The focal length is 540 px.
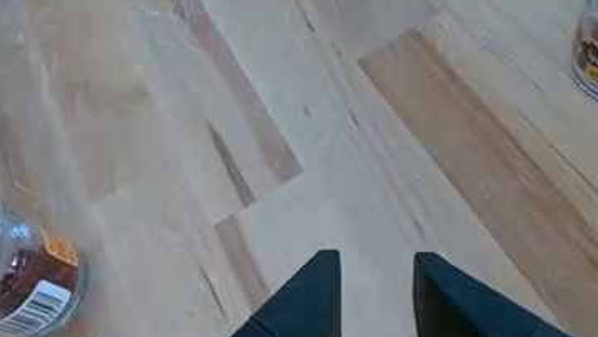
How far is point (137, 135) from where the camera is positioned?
0.251 metres

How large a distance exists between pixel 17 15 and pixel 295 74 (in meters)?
0.181

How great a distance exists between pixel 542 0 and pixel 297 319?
0.206m

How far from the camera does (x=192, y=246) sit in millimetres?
216

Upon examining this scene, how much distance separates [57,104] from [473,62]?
0.657 ft

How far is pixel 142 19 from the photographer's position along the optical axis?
0.944 ft

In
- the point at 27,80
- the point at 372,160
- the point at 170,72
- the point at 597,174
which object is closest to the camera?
the point at 597,174

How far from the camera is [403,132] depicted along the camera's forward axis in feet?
0.704

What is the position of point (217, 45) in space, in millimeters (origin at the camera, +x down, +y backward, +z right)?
(-59, -264, -39)

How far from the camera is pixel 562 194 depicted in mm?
186

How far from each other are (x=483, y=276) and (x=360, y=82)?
9.7cm

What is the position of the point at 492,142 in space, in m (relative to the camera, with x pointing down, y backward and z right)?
(-0.010, -0.202, 0.074)

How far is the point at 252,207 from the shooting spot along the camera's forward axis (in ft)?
0.712

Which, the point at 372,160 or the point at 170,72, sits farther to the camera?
the point at 170,72

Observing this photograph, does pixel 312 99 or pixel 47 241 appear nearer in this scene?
pixel 47 241

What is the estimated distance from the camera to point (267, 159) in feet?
0.741

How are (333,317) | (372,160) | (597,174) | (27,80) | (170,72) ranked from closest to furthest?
(333,317), (597,174), (372,160), (170,72), (27,80)

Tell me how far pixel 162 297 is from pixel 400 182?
10.2 cm

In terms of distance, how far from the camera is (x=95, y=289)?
8.62 inches

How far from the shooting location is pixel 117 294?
0.215m

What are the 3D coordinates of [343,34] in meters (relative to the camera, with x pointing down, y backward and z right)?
(-0.061, -0.247, 0.021)

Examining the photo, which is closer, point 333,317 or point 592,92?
point 333,317

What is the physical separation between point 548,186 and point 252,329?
0.498 feet
